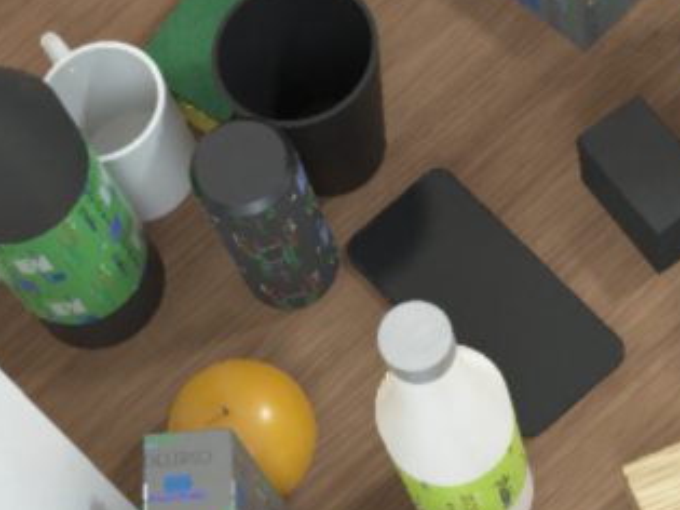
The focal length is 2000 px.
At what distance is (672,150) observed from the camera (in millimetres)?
1014

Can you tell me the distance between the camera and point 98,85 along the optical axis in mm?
1099

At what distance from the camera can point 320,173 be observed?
1.060 meters

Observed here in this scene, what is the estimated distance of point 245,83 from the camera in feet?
3.448

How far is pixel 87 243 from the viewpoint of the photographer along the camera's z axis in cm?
98.1

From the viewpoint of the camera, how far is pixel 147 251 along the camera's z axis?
3.482 feet

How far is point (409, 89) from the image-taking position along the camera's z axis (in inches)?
43.89

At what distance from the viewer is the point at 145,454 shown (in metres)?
0.874
